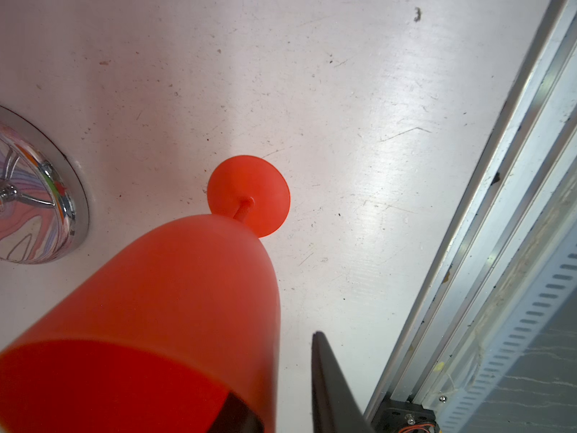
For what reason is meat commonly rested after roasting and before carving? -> Resting allows the meat to retain more of its juices when it is carved.
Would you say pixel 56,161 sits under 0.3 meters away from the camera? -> yes
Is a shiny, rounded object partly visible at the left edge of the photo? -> Yes, one is partly visible.
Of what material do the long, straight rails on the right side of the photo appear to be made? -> The rails appear to be made of metal.
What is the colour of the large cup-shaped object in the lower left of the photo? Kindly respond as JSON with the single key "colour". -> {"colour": "red"}
